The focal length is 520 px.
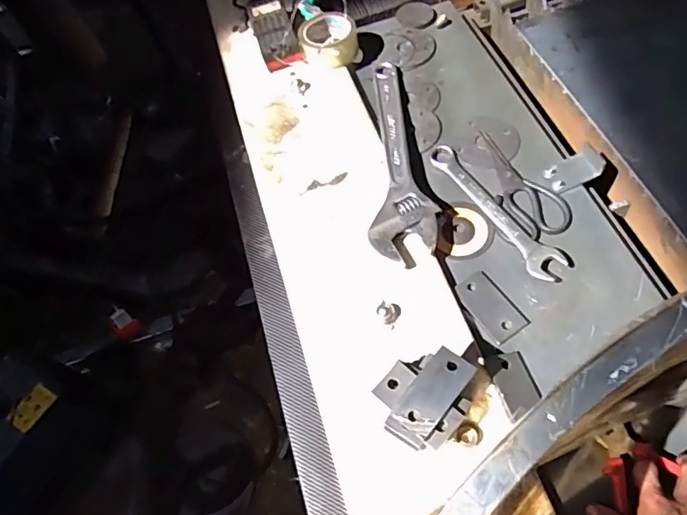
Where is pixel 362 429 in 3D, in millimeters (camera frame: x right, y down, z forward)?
(23, 197, 593)

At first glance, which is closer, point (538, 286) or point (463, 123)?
point (538, 286)

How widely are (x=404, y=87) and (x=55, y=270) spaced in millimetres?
1279

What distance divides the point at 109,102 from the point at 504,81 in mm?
1721

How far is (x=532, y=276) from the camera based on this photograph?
0.670 metres

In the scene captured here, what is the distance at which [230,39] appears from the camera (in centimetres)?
101.3

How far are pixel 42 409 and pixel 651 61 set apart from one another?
152.5 centimetres

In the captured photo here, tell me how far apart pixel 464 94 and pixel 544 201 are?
0.254 metres

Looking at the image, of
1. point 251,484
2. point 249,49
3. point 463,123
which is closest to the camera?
point 463,123

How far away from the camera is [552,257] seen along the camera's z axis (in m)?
0.679

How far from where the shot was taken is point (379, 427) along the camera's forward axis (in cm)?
58.9

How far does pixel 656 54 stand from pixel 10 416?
1581 mm

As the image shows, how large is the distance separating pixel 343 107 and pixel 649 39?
1.848 feet

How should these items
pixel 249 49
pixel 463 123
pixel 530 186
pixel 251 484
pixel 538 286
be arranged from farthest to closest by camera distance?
pixel 251 484
pixel 249 49
pixel 463 123
pixel 530 186
pixel 538 286

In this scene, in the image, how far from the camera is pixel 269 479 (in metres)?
1.371

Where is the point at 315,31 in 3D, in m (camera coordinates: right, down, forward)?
(-0.047, -0.402, 0.924)

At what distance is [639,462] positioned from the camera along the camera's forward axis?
0.521 m

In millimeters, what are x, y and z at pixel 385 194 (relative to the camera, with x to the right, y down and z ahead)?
(63, -93, 755)

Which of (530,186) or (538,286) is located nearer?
(538,286)

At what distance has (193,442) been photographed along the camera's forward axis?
4.750 ft

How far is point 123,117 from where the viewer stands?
208.1 cm

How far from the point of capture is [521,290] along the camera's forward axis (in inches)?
26.57

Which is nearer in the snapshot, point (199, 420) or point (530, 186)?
point (530, 186)
